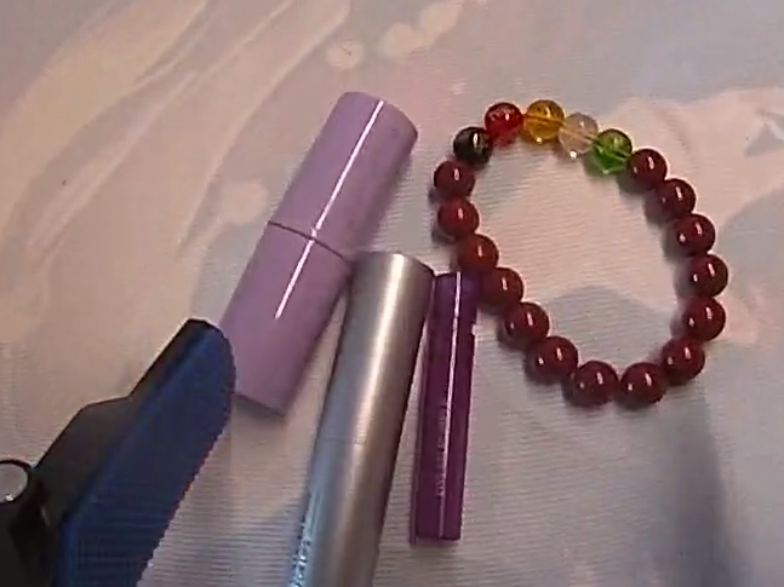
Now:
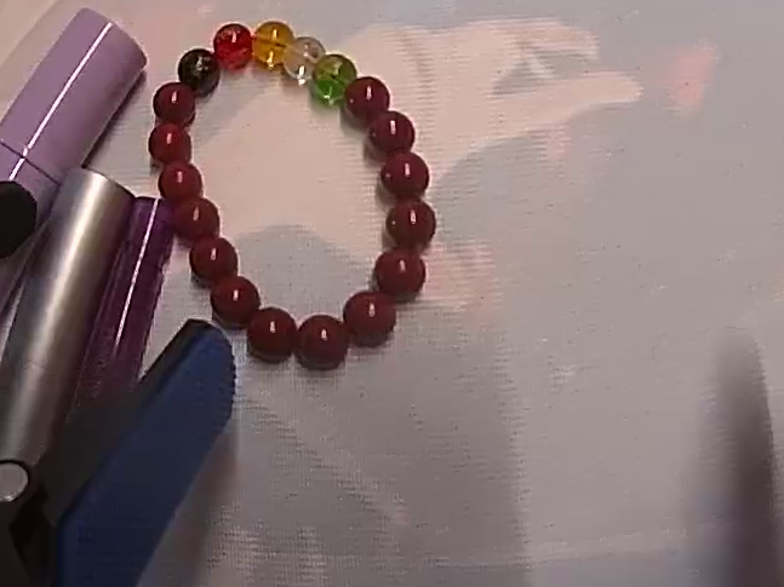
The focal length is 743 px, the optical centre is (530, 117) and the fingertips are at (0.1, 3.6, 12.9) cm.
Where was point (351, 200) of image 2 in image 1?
[644, 258]
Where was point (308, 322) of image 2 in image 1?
[630, 371]
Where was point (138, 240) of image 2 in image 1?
[446, 312]
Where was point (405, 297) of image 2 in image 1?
[710, 340]
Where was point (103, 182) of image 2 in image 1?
[404, 260]
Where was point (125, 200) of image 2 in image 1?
[426, 274]
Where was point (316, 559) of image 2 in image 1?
[654, 582]
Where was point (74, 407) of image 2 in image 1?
[399, 475]
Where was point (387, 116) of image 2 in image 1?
[670, 183]
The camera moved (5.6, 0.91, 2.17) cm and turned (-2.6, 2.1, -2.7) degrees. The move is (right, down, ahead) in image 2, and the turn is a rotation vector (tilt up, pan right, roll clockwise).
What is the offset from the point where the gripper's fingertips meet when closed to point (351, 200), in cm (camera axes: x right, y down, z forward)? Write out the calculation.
In image 1: (644, 258)
Lens distortion: small
Without the rotation = (644, 258) rotated by (2.6, -2.1, 2.7) degrees = (610, 227)
Disparity in x = 610 - 351 = 259 px
Pixels from centre = 610 - 530 = 80 px
Depth = (focal length · move right - pixels from centre · move ahead) / disparity = (743 · 5.6 - 80 · 2.17) / 259 = (4160.8 - 173.6) / 259 = 3987.2 / 259 = 15.4 cm
Right of the camera = (x - centre x) · depth / focal length = (351 - 530) · 15.4 / 743 = -3.7 cm
Down from the camera = (y - centre y) · depth / focal length = (200 - 117) · 15.4 / 743 = 1.7 cm
Offset = (right, down, depth) - fingertips = (-3.7, 1.7, 15.4) - (0.1, 3.6, 12.9) = (-3.8, -1.9, 2.5) cm
Between the fingers? no
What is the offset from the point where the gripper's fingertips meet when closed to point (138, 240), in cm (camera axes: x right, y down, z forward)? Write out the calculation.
In image 1: (446, 312)
Lens distortion: too large to triangulate
Depth by eye ≈ 13.6 cm
Right of the camera ≈ -8.1 cm
Down from the camera ≈ 2.5 cm
Offset = (right, down, depth) - fingertips = (-8.1, 2.5, 13.6) - (0.1, 3.6, 12.9) = (-8.2, -1.1, 0.7) cm
Between the fingers? no
